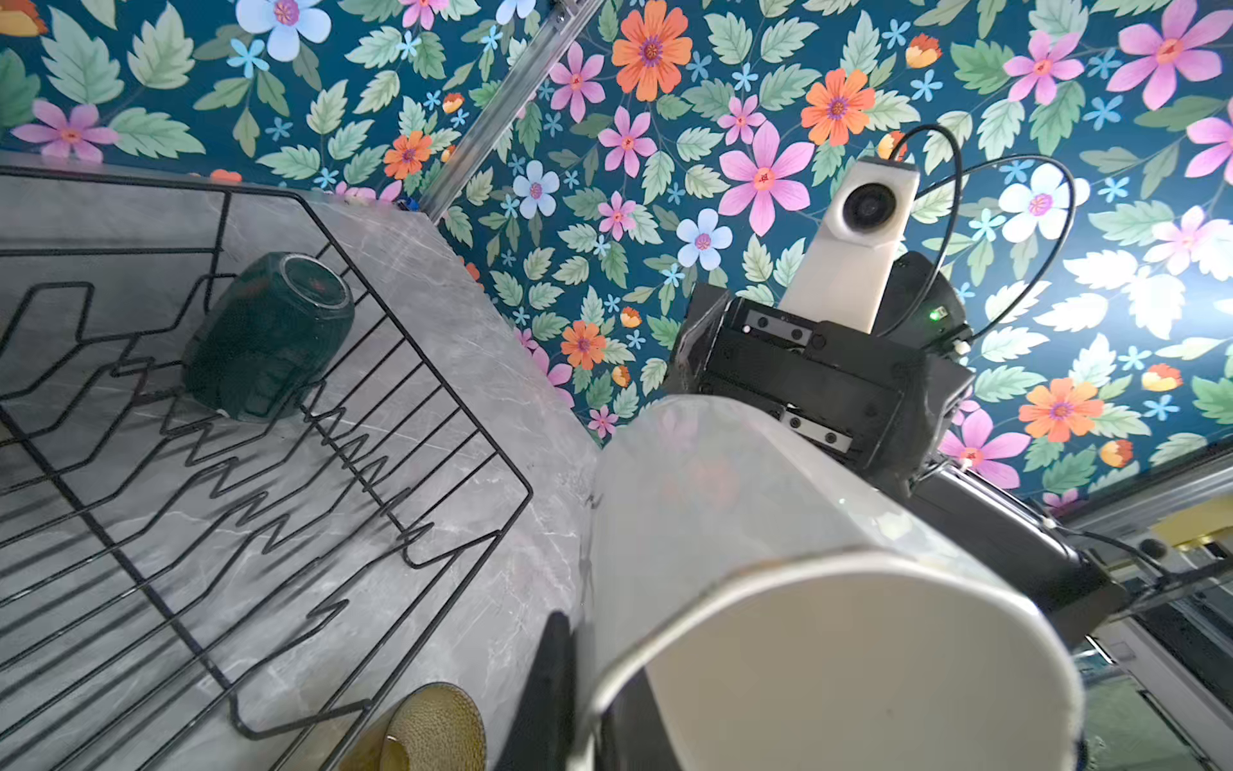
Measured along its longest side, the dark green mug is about 132 mm.
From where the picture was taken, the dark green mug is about 296 mm away.
